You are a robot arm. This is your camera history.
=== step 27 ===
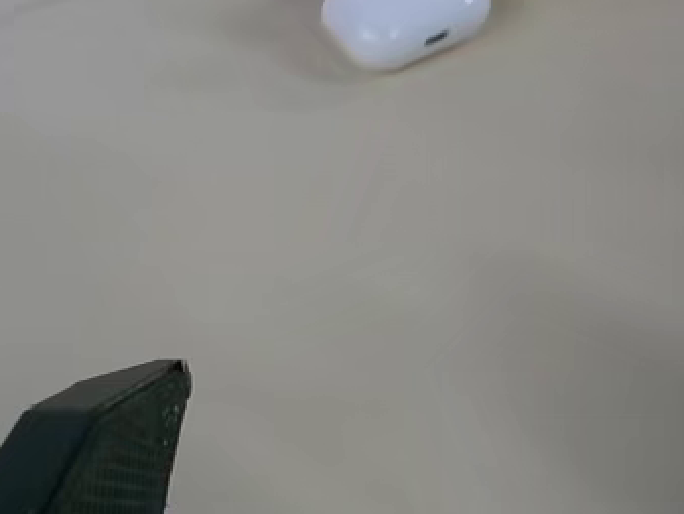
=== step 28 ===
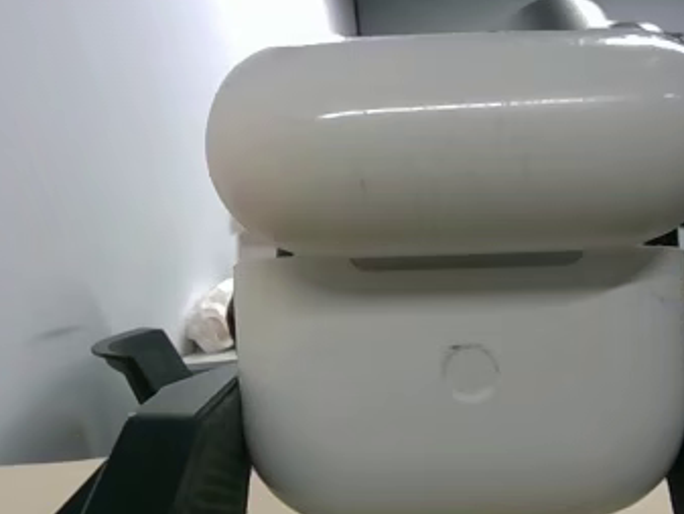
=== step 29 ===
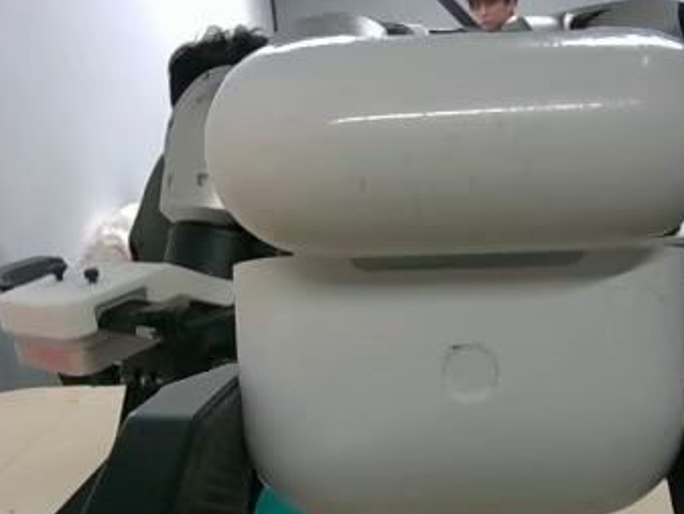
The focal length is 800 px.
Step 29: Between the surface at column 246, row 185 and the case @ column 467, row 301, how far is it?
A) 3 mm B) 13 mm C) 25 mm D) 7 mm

C

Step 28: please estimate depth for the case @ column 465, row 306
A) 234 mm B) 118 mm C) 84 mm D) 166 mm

C

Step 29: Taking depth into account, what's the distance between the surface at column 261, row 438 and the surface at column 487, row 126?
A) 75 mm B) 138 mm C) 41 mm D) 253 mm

C

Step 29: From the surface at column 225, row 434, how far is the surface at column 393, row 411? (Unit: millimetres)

18 mm

